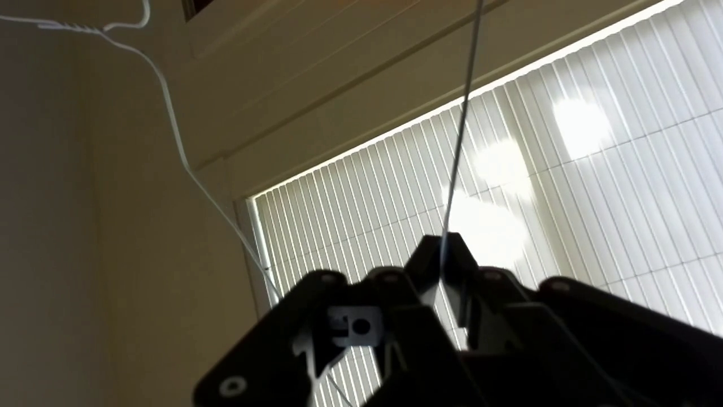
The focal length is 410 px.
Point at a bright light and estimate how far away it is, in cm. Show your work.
Pixel: (583, 123)
Endpoints: (574, 99), (594, 153)
Size in the image = √((594 − 574)² + (153 − 99)²) = 58 px
Real size ≈ 9.8 cm
Depth = focal length × real size ÷ size in the image = 410 × 9.8 ÷ 58 = 69.3 cm
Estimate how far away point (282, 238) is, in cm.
101.1
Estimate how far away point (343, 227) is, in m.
0.93
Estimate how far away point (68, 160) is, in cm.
134.2
